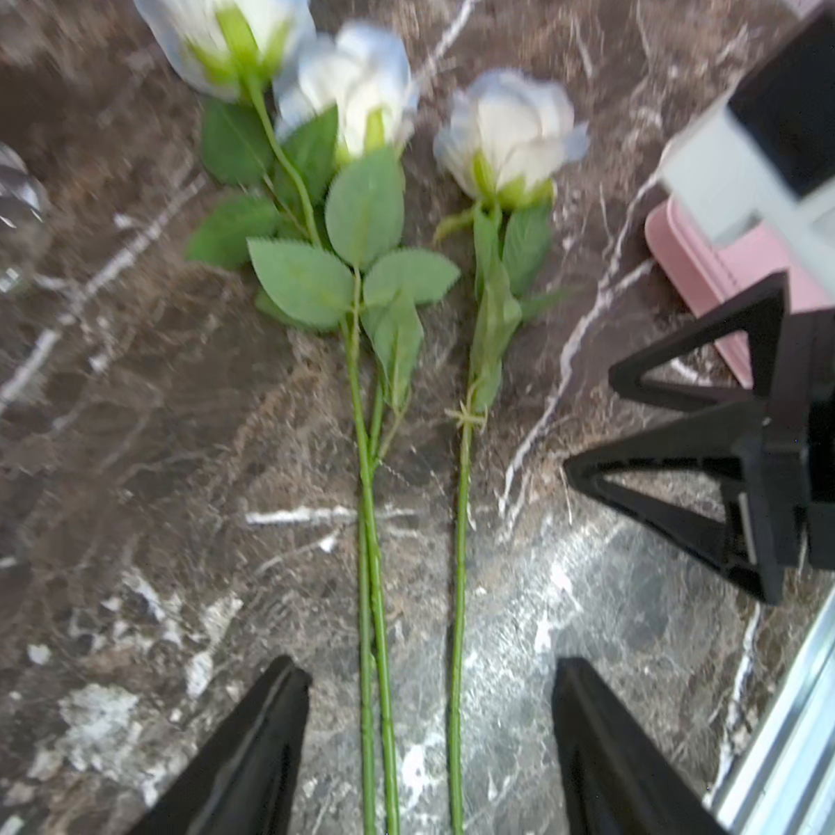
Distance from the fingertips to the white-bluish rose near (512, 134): 24.3 cm.
